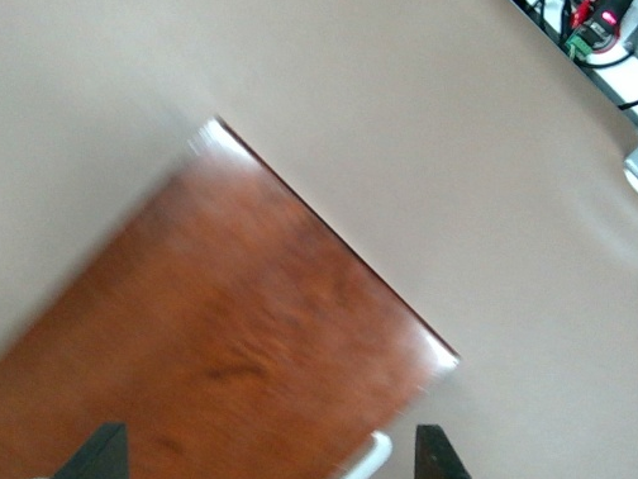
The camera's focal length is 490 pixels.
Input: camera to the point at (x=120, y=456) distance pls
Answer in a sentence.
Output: In camera coordinates, the point at (x=120, y=456) has a depth of 0.14m.
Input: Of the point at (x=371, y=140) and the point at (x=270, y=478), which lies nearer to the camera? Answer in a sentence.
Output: For the point at (x=371, y=140) versus the point at (x=270, y=478), closer to the camera is the point at (x=270, y=478).
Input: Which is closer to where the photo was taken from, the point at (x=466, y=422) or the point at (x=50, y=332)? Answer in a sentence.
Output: Of the point at (x=466, y=422) and the point at (x=50, y=332), nearest the camera position is the point at (x=50, y=332).
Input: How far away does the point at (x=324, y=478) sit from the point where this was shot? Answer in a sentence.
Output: Looking through the camera, the point at (x=324, y=478) is about 0.37m away.
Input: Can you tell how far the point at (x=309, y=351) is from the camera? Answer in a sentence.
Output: In this image, the depth of the point at (x=309, y=351) is roughly 0.37m.
